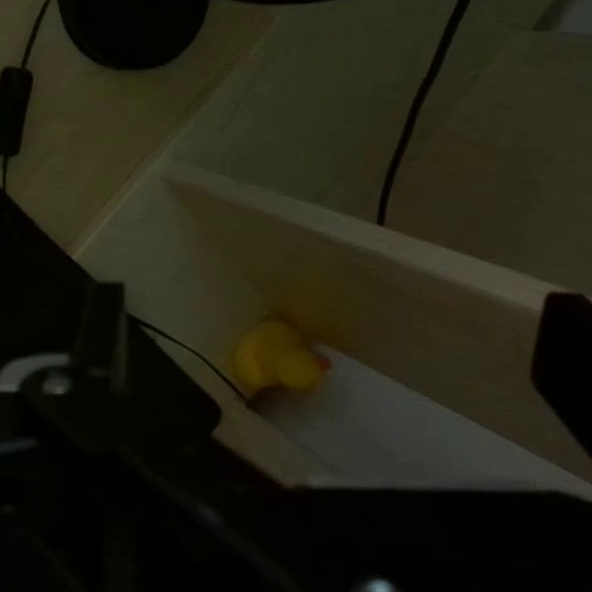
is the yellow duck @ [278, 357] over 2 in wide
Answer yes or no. Yes
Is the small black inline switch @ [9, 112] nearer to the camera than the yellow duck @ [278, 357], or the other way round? small black inline switch
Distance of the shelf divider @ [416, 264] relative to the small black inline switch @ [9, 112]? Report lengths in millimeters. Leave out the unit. 285
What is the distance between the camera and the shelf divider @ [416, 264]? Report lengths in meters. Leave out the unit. 0.429
